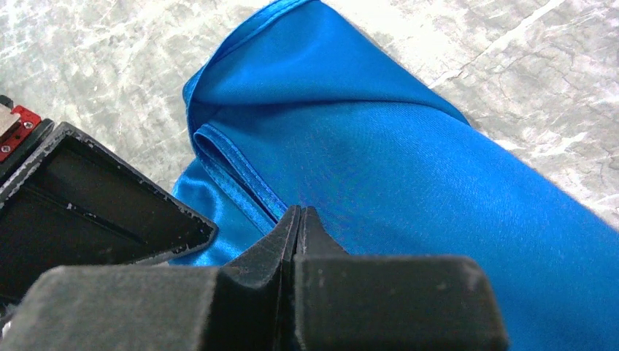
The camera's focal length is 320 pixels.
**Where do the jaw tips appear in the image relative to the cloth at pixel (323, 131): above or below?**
The jaw tips appear below the cloth at pixel (323, 131) in the image.

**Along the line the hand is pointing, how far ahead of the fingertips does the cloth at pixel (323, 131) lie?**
The cloth at pixel (323, 131) is 3.7cm ahead.

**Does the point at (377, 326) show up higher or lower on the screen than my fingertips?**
In the picture, the point at (377, 326) appears lower than the fingertips.

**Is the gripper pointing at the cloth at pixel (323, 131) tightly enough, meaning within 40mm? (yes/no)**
Yes.

